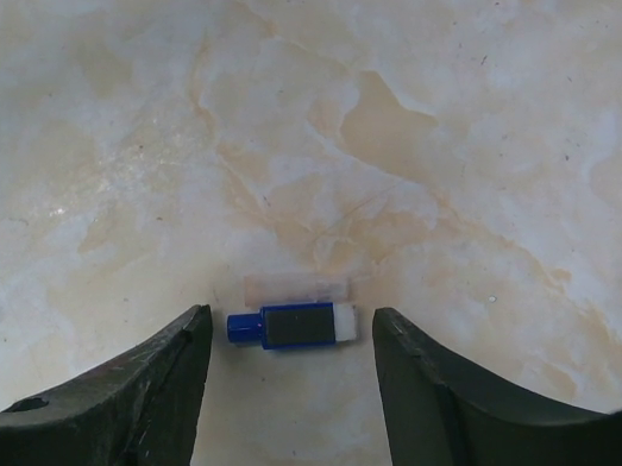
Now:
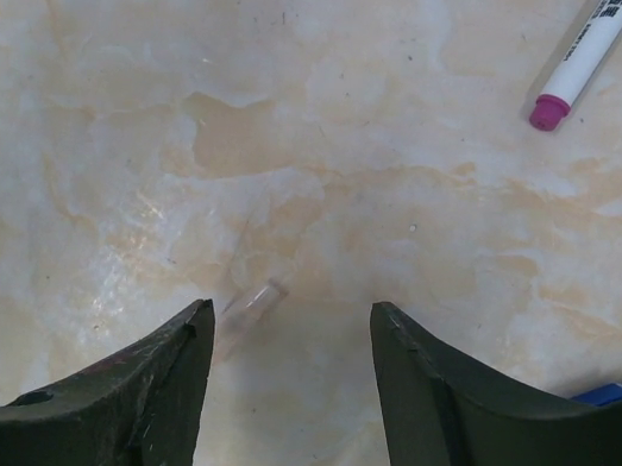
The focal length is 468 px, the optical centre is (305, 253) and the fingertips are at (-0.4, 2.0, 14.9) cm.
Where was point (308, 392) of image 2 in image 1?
[322, 391]
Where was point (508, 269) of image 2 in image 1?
[551, 380]
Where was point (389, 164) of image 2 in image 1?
[503, 233]
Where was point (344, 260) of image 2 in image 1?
[420, 292]
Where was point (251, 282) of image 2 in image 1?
[329, 263]
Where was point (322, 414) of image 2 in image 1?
[325, 417]
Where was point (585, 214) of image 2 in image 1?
out of view
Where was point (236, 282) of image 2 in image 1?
[315, 255]
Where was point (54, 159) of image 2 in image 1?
[212, 47]
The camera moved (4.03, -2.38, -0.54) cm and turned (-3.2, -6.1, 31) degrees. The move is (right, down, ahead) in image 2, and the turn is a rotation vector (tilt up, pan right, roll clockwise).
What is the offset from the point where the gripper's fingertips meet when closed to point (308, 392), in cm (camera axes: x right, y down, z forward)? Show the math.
Same point in image 1: (322, 391)
Lens distortion: small
Without the rotation = (322, 391) rotated by (3.2, 6.1, -31) degrees = (432, 325)
Parallax in x = 432 - 308 = 124 px
Pixels from centre = 432 - 305 = 127 px
Depth = (focal length * move right - pixels from centre * move ahead) / parallax = (468 * 4.03 - 127 * (-0.54)) / 124 = (1886.04 - (-68.58)) / 124 = 1954.62 / 124 = 15.8 cm
Right of the camera = (x - centre x) * depth / focal length = (308 - 305) * 15.8 / 468 = 0.1 cm
Down from the camera = (y - centre y) * depth / focal length = (392 - 253) * 15.8 / 468 = 4.7 cm
From the fingertips = (right, down, depth) - fingertips = (0.1, 4.7, 15.8) - (-0.4, 2.0, 14.9) = (0.5, 2.7, 0.9) cm
Between the fingers? no
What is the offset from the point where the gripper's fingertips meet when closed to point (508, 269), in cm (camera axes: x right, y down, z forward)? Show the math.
Same point in image 1: (551, 380)
Lens distortion: small
Without the rotation = (551, 380) rotated by (3.2, 6.1, -31) degrees = (641, 194)
Parallax in x = 641 - 508 = 133 px
Pixels from centre = 641 - 305 = 336 px
Depth = (focal length * move right - pixels from centre * move ahead) / parallax = (468 * 4.03 - 336 * (-0.54)) / 133 = (1886.04 - (-181.44)) / 133 = 2067.48 / 133 = 15.5 cm
Right of the camera = (x - centre x) * depth / focal length = (508 - 305) * 15.5 / 468 = 6.7 cm
Down from the camera = (y - centre y) * depth / focal length = (269 - 253) * 15.5 / 468 = 0.5 cm
From the fingertips = (right, down, depth) - fingertips = (6.7, 0.5, 15.5) - (-0.4, 2.0, 14.9) = (7.1, -1.5, 0.6) cm
Between the fingers? no
